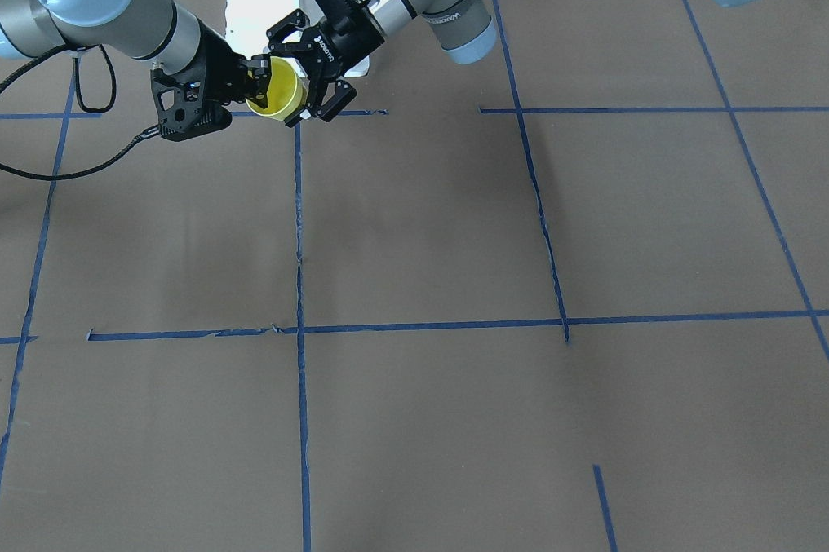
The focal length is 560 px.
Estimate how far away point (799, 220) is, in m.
0.96
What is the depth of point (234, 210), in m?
0.92
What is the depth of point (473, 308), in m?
0.86
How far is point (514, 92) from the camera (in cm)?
104.1
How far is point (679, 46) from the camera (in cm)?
110.9
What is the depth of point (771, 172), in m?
1.00
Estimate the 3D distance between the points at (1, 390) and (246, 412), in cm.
34.1
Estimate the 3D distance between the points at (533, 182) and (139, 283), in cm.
66.4
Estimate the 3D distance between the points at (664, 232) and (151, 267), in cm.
83.0
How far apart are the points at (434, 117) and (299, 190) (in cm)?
28.5
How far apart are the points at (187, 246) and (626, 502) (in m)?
0.73
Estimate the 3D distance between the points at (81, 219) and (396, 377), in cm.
55.0
